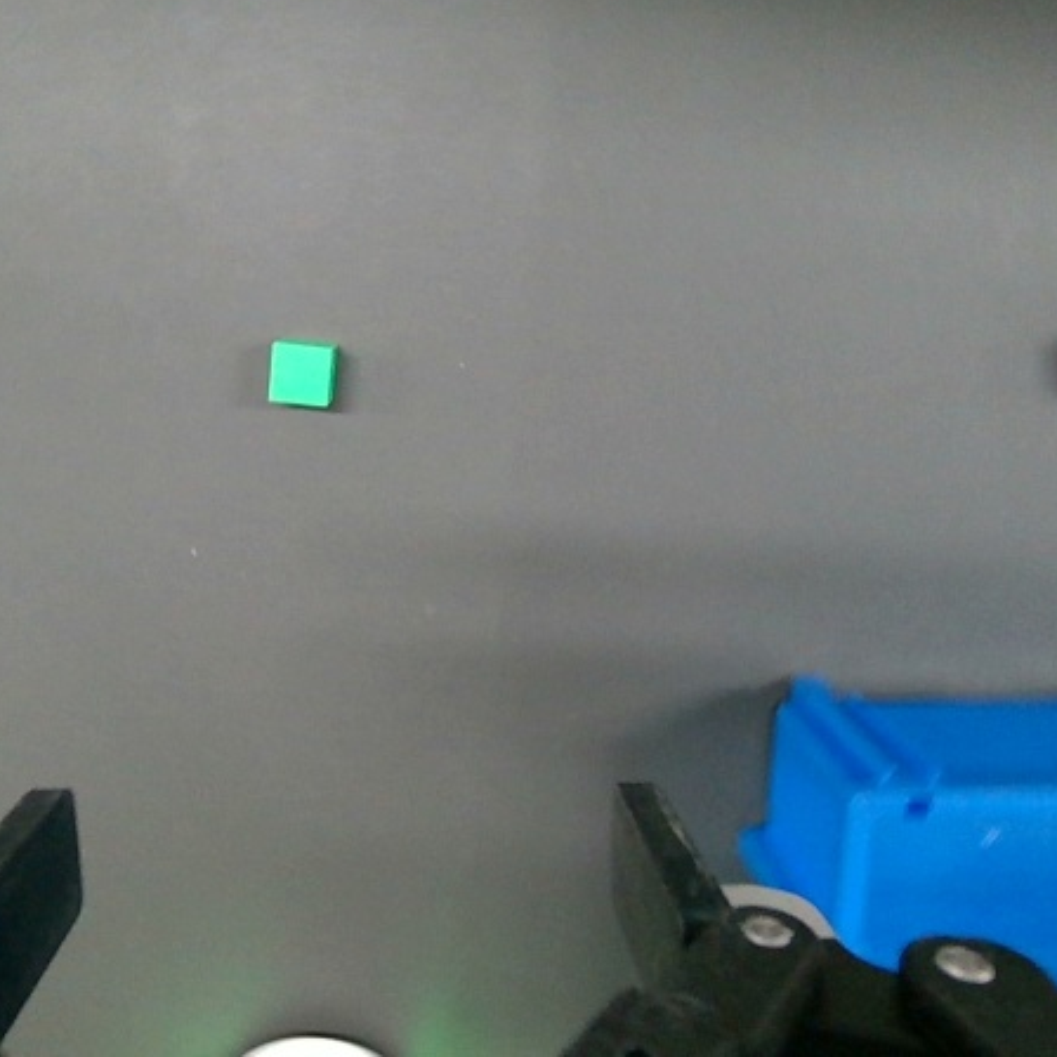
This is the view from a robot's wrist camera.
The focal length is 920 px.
<question>Planning a pinch grasp: is the small green cube narrower than the 3 centimeters finger gap? Return a boolean.</question>
<answer>false</answer>
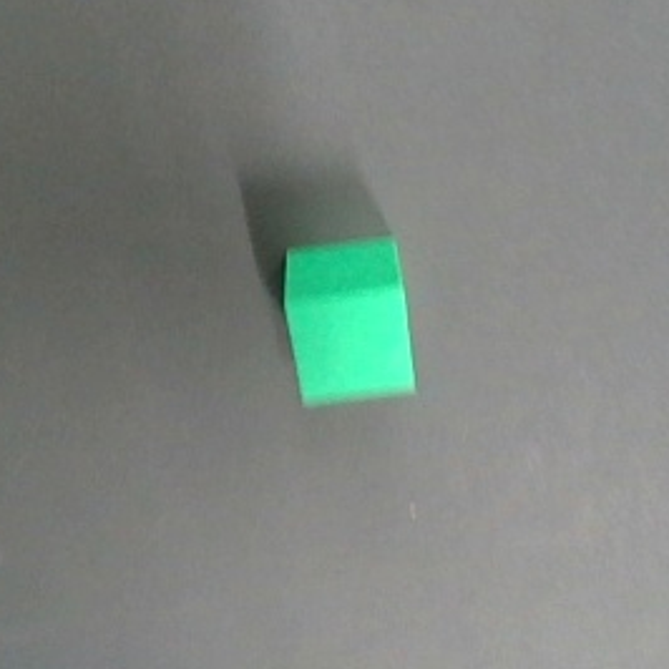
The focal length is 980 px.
<question>Planning a pinch grasp: is the green cube narrower than the 6 centimeters finger gap? Return a boolean.</question>
<answer>true</answer>
